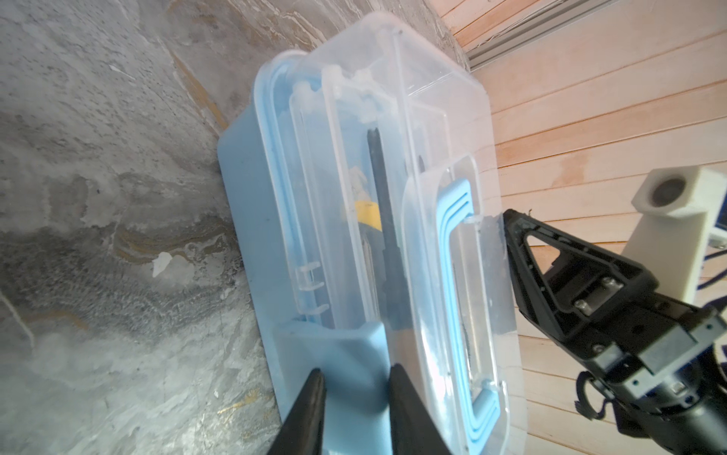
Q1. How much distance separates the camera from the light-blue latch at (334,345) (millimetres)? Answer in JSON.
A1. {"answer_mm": 89}

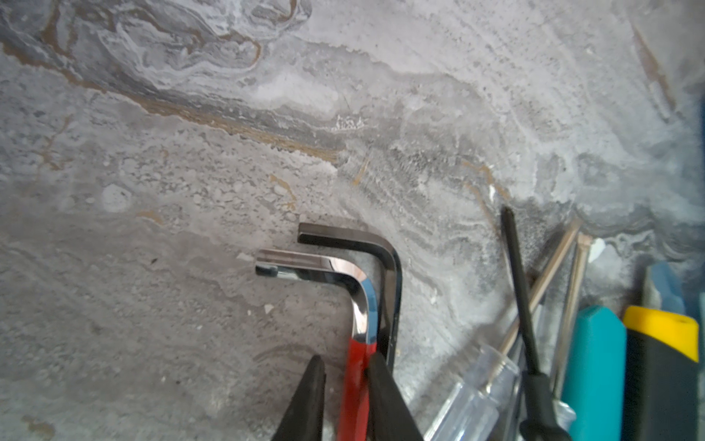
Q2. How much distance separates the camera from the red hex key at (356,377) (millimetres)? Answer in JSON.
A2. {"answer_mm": 99}

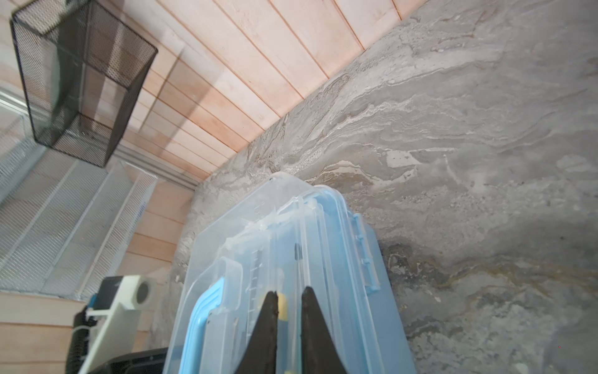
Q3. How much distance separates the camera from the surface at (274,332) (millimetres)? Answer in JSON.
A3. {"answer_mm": 70}

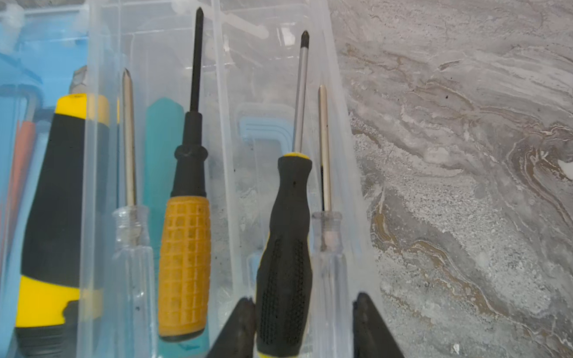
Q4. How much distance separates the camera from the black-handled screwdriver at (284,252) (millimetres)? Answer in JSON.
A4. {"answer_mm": 132}

